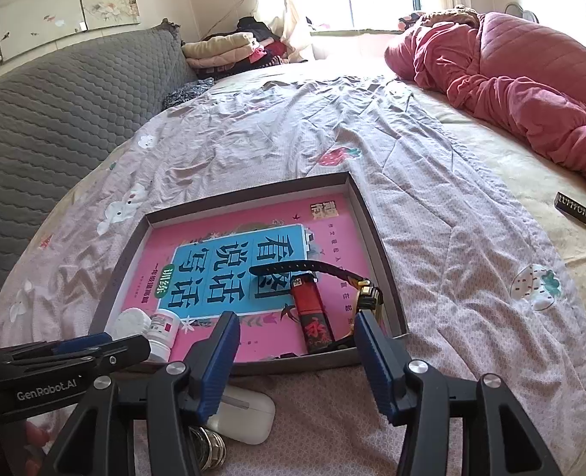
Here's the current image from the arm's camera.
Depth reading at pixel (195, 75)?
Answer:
1549 millimeters.
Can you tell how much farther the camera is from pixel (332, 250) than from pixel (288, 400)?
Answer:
100 millimeters.
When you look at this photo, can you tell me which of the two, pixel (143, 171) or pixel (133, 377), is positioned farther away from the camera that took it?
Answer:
Pixel (143, 171).
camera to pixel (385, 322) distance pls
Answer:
196 millimeters.
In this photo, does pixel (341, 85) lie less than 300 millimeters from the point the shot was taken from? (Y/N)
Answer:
N.
